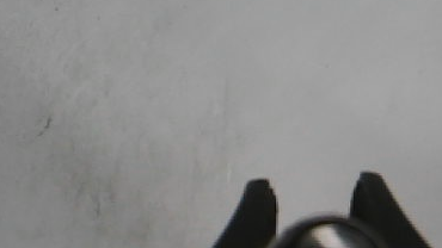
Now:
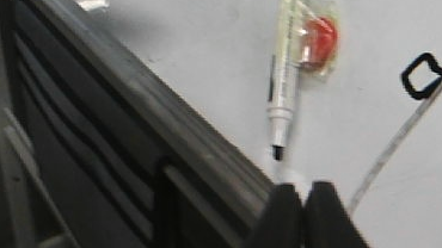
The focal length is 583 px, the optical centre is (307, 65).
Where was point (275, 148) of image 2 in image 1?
out of view
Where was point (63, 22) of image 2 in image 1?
out of view
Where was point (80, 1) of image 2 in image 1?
out of view
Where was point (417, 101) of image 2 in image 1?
out of view
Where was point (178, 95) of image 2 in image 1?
out of view
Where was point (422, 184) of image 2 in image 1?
out of view
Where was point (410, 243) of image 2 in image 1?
out of view
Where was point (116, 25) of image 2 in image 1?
out of view
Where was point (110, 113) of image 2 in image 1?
out of view
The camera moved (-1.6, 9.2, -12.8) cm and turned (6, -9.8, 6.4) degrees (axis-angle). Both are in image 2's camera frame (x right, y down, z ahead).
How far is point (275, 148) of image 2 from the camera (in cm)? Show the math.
Match in image 1: out of view, so can't triangulate
Depth ≈ 32.3 cm
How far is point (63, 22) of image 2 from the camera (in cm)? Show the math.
Match in image 1: out of view, so can't triangulate
Depth ≈ 47.4 cm
